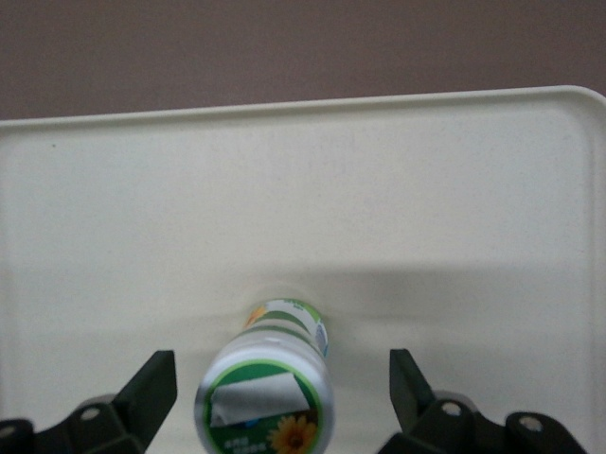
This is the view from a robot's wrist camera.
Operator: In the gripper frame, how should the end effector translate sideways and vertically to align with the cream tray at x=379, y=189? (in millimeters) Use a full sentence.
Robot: The alignment correction needed for the cream tray at x=379, y=189 in the gripper's own frame is 52 millimeters to the right and 67 millimeters up.
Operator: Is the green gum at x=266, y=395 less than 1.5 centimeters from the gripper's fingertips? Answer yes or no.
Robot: No.
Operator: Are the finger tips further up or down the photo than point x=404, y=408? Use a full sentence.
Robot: The finger tips are further up in the photo.
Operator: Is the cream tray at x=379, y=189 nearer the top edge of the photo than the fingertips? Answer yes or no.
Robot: Yes.
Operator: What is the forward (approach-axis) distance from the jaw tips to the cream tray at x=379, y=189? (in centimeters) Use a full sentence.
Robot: The axial distance from the jaws to the cream tray at x=379, y=189 is 7.1 centimeters.
